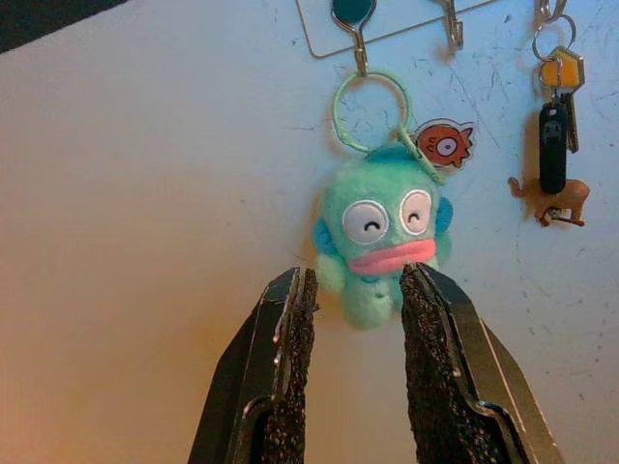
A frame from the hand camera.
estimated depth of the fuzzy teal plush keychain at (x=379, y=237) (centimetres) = 18.6
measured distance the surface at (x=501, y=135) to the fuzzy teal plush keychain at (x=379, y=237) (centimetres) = 7.8
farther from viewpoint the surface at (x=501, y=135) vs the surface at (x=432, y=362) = surface at (x=501, y=135)
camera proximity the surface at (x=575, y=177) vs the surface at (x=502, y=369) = surface at (x=502, y=369)
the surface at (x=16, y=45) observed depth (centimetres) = 21.4
